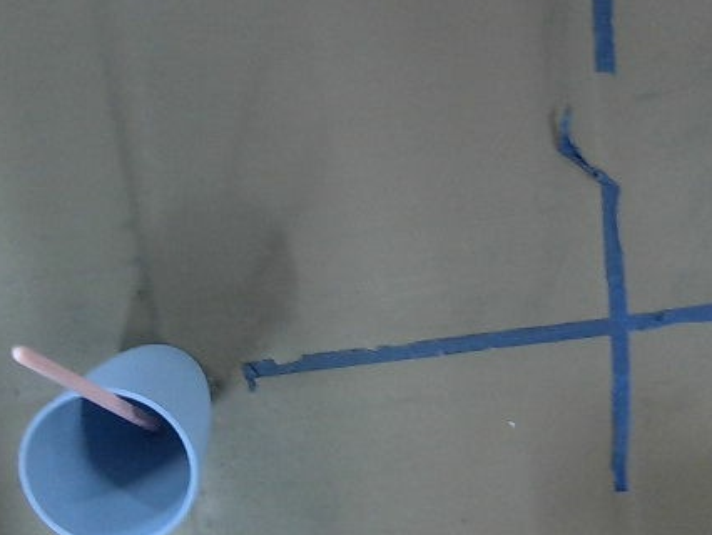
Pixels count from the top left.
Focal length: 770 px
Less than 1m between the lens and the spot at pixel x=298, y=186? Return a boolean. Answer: True
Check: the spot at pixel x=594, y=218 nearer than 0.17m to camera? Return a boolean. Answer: False
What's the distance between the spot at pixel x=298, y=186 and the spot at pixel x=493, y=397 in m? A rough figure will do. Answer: Estimated: 0.16m.
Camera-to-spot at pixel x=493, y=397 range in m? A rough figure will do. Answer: The camera is 0.44m from the spot at pixel x=493, y=397.
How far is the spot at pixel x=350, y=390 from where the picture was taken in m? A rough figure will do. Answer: I'd say 0.43m.
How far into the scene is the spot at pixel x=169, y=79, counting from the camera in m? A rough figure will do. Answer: Maybe 0.40m.
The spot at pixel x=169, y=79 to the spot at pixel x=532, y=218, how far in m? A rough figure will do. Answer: 0.20m or so.
